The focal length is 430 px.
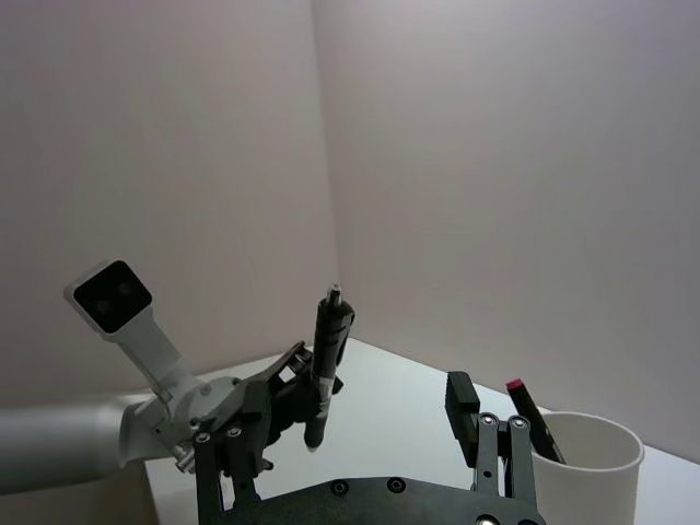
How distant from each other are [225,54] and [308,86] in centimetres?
17.6

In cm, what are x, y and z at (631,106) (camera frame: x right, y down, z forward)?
(29.9, -16.6, 45.0)

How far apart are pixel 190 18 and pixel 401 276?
600 mm

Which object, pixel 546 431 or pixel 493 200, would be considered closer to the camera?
pixel 546 431

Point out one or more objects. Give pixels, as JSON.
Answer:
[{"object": "pen", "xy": [326, 361]}]

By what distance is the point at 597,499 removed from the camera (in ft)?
0.968

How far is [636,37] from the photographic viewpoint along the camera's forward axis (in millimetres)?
435

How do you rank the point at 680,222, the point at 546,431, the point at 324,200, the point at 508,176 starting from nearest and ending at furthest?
the point at 546,431 → the point at 680,222 → the point at 508,176 → the point at 324,200

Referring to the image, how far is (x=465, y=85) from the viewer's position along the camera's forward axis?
0.614 metres

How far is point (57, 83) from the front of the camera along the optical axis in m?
0.679

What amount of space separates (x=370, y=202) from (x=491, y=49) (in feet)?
1.178

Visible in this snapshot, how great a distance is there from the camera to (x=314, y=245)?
0.944 m

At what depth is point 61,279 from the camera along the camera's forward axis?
2.359ft

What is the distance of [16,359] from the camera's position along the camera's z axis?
2.302ft

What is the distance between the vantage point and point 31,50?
659 millimetres

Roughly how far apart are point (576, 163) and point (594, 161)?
2.0 centimetres

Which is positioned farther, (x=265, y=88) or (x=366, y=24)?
(x=265, y=88)

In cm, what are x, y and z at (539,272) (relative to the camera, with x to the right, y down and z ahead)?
(25.7, 1.3, 57.7)
